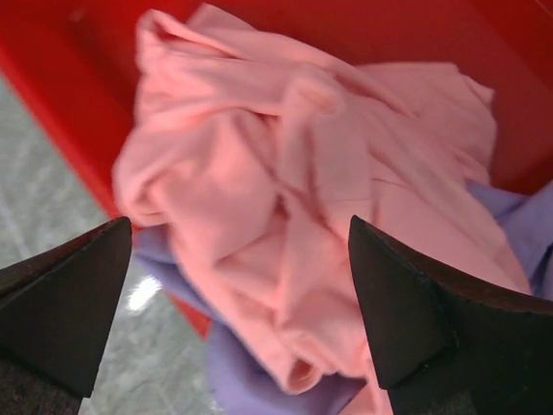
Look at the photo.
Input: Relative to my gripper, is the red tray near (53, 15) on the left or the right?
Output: From what I can see, left.
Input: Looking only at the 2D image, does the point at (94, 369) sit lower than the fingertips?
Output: Yes.
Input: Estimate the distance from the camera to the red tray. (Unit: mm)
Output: 287 millimeters from the camera.
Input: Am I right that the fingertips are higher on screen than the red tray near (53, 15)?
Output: No.
